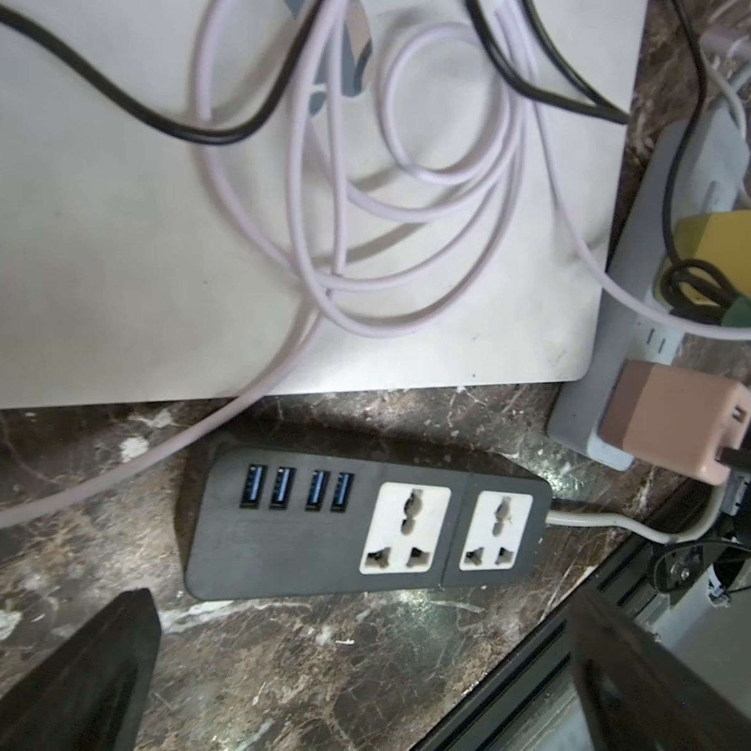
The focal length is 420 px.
If I want the fingers aimed exactly at the yellow charger, how do I shift them without going forward, in inches?
Answer:
Right by 6.7 in and up by 2.1 in.
In the photo, does the grey power strip at (632, 337) appear to the left of the hand? Yes or no?
Answer:
No.
Please tell me how far I should go up or down in the gripper's frame to center on the grey power strip at (632, 337). I need it in inches.
Answer:
Up by 0.3 in.
How far must the jaws travel forward to reach the level of the grey power strip at (632, 337), in inches?
Answer:
5.4 in.
